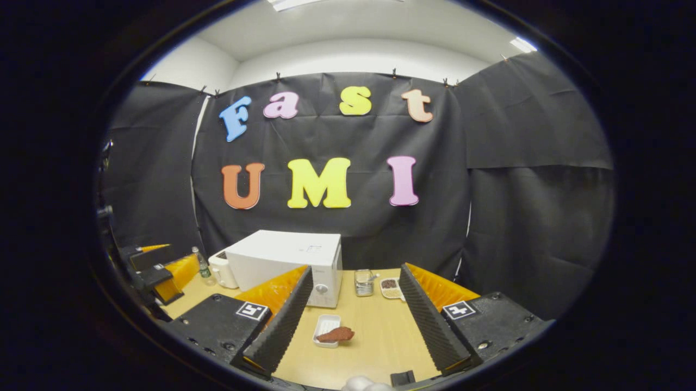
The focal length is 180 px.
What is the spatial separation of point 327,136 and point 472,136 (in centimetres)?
85.6

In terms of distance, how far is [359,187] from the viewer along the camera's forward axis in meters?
0.94

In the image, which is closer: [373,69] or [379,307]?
[379,307]

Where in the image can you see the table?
(380, 336)

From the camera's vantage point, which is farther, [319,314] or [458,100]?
[458,100]

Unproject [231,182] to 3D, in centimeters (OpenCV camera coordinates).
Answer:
(-70.8, -12.0, 85.5)

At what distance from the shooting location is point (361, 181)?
935 millimetres

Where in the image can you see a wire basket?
[363,282]

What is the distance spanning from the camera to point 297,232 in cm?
94.7

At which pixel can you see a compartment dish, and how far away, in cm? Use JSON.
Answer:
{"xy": [391, 288], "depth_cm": 65.6}

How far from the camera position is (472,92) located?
641mm

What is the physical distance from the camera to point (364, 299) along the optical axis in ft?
1.94

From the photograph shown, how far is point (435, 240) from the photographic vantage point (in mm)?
929

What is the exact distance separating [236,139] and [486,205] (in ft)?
4.92

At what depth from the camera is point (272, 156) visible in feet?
2.98

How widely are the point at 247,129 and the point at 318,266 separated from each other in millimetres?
968

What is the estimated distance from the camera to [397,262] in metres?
0.95

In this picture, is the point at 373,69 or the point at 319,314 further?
the point at 373,69

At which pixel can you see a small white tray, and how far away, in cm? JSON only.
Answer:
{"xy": [328, 323], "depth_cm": 42.0}

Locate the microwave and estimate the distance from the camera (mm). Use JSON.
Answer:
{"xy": [283, 255], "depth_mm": 515}

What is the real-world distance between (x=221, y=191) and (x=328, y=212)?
68.6cm

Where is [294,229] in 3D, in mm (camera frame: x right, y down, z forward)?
(-324, 195, 948)
